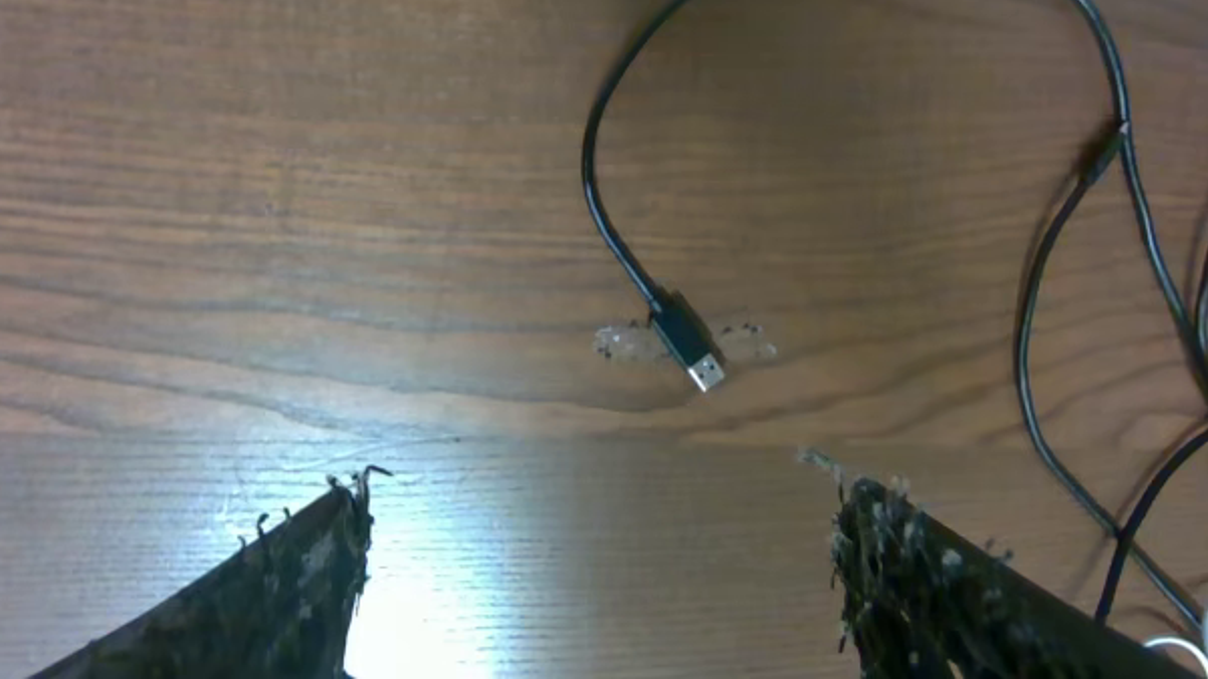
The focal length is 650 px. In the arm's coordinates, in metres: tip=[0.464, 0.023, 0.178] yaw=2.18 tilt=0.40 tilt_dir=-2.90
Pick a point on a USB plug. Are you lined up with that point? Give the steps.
USB plug: pixel (676, 324)
Spot straight below the gripper: (519, 370)
Offset right in the image ≈ 0.066 m
Offset up in the image ≈ 0.020 m
Image right, in the arm's axes = (cos(yaw), sin(yaw)) = (cos(2.18), sin(2.18)) = (-0.572, 0.820)
Image up, in the arm's axes = (-sin(yaw), cos(yaw)) = (-0.820, -0.572)
Move = offset right · image right + offset up · image up = 0.066 · (-0.572, 0.820) + 0.020 · (-0.820, -0.572) = (-0.054, 0.043) m
Target = tip + move = (0.464, 0.023) + (-0.054, 0.043) = (0.410, 0.066) m
Length of the move = √((-0.054)² + 0.043²) = 0.069 m
Lined up (within 0.02 m)? 0.069 ≥ 0.02, so no
